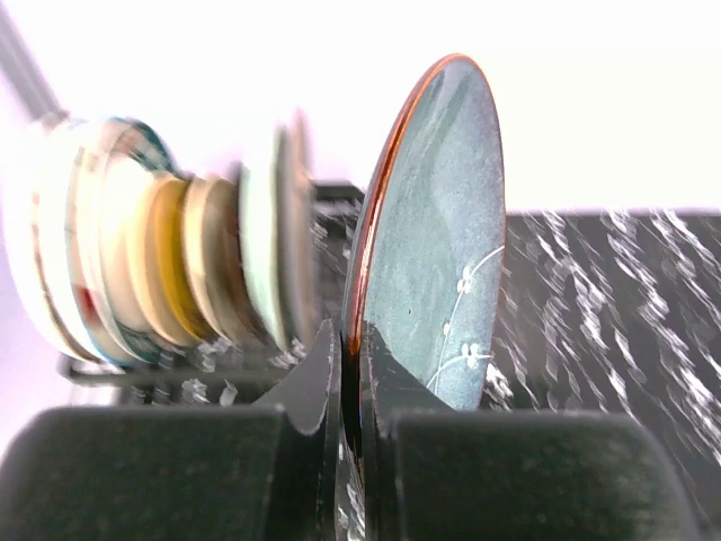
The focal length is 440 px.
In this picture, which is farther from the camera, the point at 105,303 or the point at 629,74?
the point at 629,74

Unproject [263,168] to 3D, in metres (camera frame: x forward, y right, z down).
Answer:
(0.299, -0.068, -0.072)

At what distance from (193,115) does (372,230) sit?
57.2 cm

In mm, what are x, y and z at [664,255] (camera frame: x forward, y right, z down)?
(803, 558, -36)

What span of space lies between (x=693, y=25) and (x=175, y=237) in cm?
67.3

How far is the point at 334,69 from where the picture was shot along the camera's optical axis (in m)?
0.56

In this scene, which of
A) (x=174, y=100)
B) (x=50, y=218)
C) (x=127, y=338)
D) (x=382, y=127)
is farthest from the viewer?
(x=382, y=127)

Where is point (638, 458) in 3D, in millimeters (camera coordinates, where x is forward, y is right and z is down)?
(32, 20, 13)

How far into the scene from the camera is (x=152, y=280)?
1.082ft

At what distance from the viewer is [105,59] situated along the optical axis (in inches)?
20.77

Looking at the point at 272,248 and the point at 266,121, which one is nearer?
the point at 272,248

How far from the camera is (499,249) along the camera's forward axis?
26.2 cm

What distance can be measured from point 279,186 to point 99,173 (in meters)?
0.14

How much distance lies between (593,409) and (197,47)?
0.72 m

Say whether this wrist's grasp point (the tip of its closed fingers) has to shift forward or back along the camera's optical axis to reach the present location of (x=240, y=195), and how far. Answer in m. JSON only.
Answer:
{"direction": "forward", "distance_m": 0.182}

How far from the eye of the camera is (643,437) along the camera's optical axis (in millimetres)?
33

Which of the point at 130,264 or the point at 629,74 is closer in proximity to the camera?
the point at 130,264

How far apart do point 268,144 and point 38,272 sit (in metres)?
0.17

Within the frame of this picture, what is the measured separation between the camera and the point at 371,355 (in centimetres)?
10.8

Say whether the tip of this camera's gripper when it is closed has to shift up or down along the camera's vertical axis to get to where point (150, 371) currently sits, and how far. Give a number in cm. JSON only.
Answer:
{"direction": "down", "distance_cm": 6.1}

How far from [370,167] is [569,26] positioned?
0.33 m

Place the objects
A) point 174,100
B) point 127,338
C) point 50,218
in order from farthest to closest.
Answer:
point 174,100
point 127,338
point 50,218

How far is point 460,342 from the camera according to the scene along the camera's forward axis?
237 mm

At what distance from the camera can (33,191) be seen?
271 mm

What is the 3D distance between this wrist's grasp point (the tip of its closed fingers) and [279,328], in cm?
19.0

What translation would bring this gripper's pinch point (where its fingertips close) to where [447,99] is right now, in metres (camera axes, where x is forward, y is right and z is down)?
(0.026, 0.036, -0.089)

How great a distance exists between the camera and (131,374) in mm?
360
